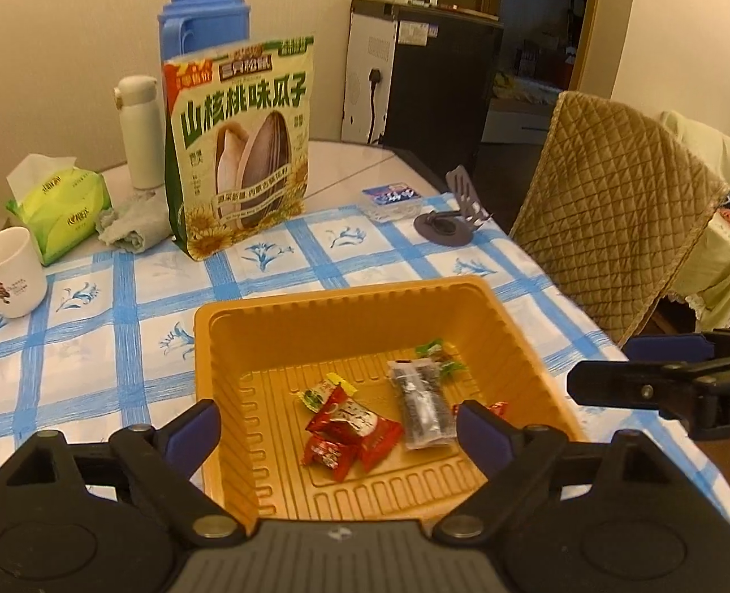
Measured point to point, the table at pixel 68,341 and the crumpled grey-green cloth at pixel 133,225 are 175 mm apart.
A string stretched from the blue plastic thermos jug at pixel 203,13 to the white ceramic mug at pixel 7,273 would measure 382 mm.
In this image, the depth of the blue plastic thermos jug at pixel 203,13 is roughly 403 mm.
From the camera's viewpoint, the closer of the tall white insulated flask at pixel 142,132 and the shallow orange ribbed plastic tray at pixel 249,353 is the shallow orange ribbed plastic tray.
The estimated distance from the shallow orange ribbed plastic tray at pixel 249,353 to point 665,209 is 797 mm.
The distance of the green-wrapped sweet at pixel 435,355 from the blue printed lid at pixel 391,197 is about 280 mm.
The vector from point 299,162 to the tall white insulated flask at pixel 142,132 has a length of 263 mm.
